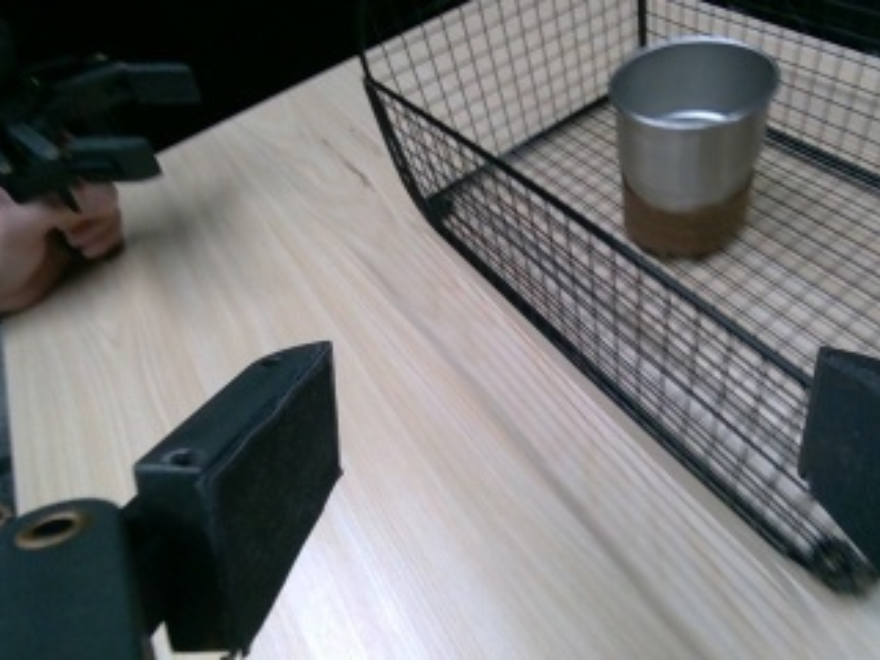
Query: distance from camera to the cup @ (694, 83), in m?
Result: Depth: 0.320m.
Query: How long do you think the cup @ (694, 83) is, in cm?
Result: It comes to about 11.1cm.
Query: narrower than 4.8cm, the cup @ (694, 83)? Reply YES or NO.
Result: NO
